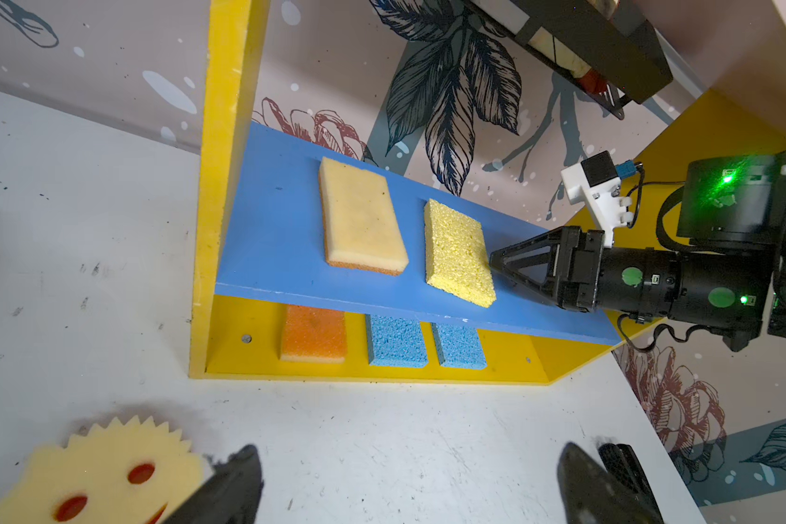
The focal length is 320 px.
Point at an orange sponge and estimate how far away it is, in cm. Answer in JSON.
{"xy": [313, 337], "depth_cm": 34.7}
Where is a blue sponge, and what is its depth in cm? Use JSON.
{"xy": [397, 343], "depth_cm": 40.2}
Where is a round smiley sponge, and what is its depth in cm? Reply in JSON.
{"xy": [90, 489], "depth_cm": 20.4}
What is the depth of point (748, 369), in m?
0.564
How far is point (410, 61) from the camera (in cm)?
47.1
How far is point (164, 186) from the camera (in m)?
0.404
